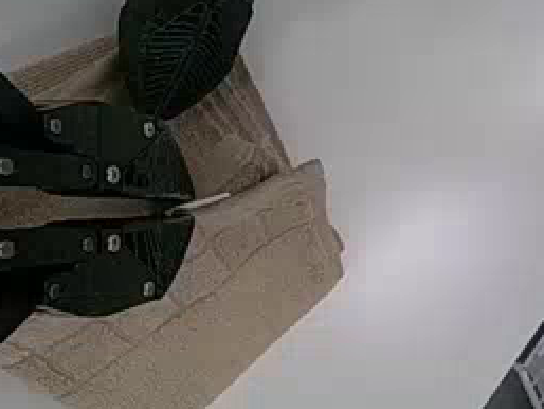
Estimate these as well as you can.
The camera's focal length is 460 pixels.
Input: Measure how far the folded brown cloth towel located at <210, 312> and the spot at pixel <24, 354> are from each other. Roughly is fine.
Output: 10 centimetres.
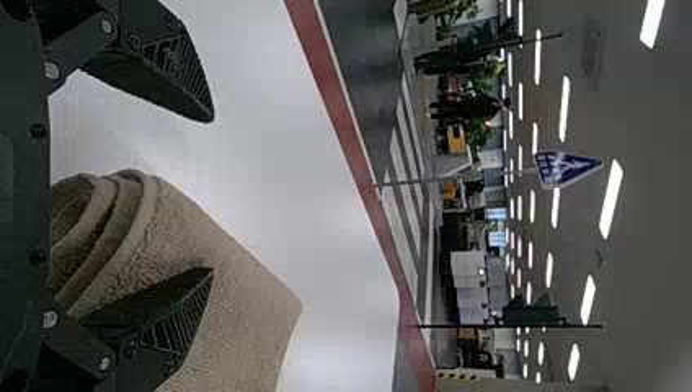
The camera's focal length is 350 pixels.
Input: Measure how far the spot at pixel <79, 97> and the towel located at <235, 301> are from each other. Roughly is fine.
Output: 14 centimetres.
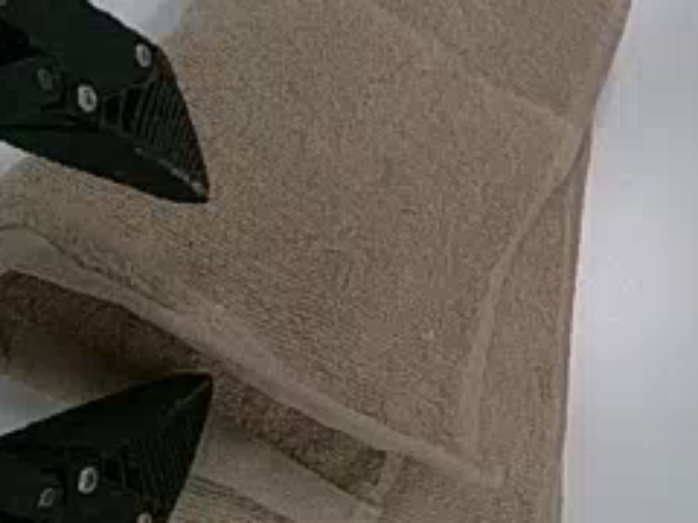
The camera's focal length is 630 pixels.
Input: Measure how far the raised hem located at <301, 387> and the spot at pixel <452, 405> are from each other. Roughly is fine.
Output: 6 centimetres.
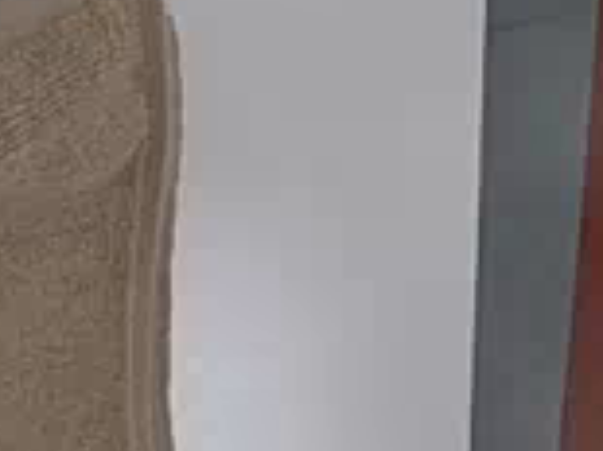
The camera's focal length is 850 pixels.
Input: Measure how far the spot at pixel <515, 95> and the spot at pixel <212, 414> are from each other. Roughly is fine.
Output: 166 centimetres.
